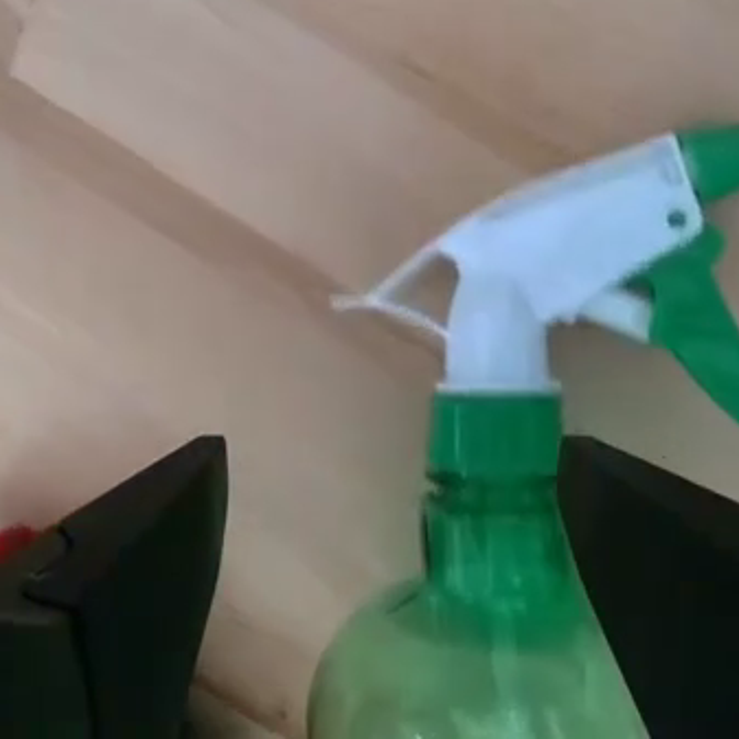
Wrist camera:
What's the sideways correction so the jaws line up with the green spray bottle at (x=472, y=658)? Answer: 0.017 m right to line up with the green spray bottle at (x=472, y=658).
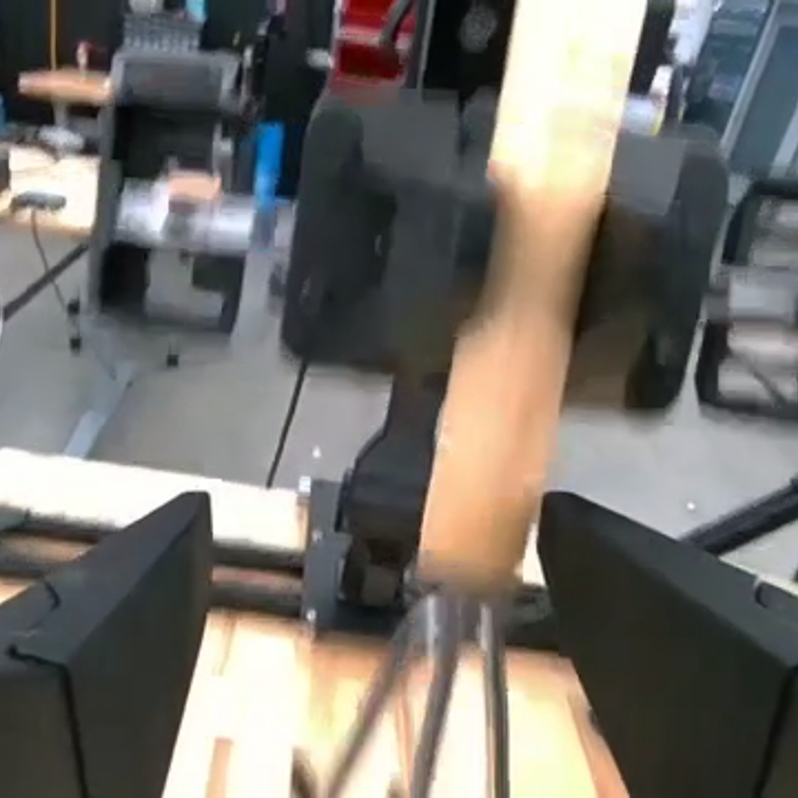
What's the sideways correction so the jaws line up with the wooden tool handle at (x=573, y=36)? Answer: 0.023 m right to line up with the wooden tool handle at (x=573, y=36).
